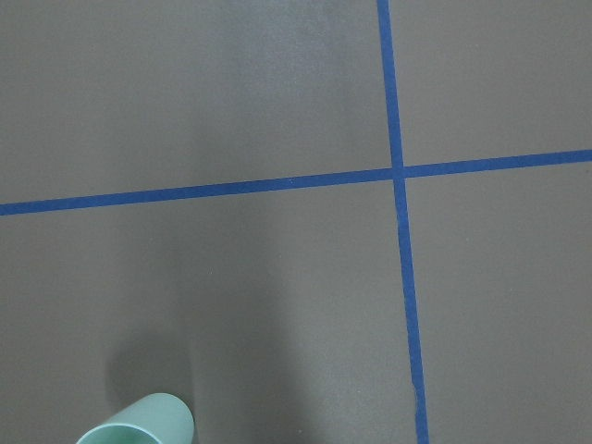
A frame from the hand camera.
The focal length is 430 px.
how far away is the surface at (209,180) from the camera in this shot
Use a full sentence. From the look of it, the surface at (209,180) is 375 millimeters from the camera.
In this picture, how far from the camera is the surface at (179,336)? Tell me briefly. The surface at (179,336) is at a depth of 373 millimeters.
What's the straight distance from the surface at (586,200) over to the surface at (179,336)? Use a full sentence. The segment joining the surface at (586,200) and the surface at (179,336) has a length of 370 millimeters.
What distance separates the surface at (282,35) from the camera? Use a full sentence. The estimated depth of the surface at (282,35) from the camera is 375 millimeters.
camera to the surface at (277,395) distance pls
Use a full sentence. The surface at (277,395) lies at roughly 370 millimeters from the camera.
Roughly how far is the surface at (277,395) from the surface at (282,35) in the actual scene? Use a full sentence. The vector from the surface at (277,395) to the surface at (282,35) has a length of 314 millimeters.
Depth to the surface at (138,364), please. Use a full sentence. The camera sees the surface at (138,364) at a depth of 373 millimeters.
